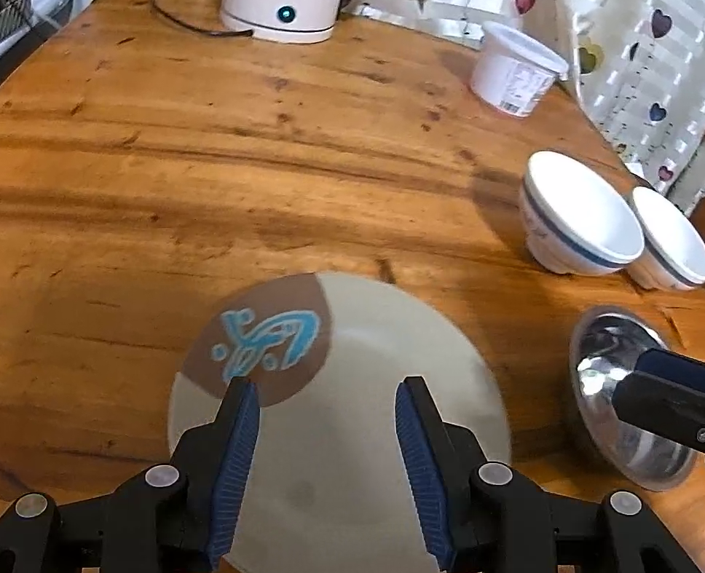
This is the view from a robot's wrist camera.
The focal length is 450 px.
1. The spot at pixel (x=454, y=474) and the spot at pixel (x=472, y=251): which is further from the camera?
the spot at pixel (x=472, y=251)
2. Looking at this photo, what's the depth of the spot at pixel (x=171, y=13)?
~447 mm
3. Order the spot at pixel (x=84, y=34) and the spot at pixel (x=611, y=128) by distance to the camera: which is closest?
the spot at pixel (x=84, y=34)
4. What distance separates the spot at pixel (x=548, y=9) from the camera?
~600 mm
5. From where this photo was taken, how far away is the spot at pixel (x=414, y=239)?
~307 mm
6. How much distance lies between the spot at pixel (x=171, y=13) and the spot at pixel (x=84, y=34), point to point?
~120 mm
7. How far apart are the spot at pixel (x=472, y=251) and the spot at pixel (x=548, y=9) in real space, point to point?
~578 mm
